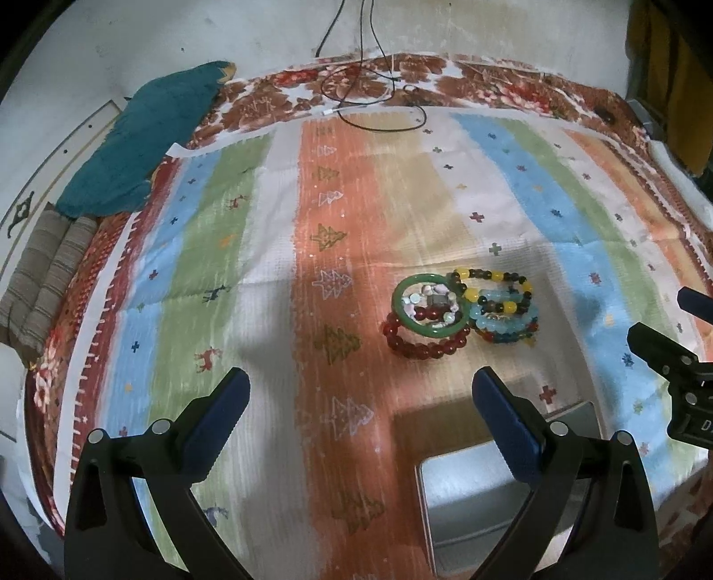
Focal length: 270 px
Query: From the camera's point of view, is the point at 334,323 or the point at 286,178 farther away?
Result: My answer is the point at 286,178.
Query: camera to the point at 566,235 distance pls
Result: It's 29.3 centimetres away.
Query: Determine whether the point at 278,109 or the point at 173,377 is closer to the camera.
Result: The point at 173,377 is closer to the camera.
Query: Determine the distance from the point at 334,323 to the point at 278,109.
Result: My estimate is 58.6 centimetres.
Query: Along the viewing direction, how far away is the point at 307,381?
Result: I'd say 22.7 centimetres.
